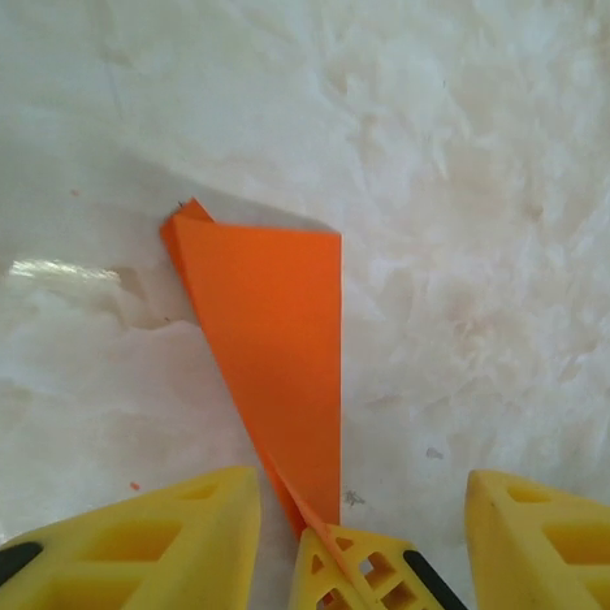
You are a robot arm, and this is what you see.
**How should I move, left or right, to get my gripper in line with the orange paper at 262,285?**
Left

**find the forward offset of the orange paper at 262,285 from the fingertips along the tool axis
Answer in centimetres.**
11.1 cm

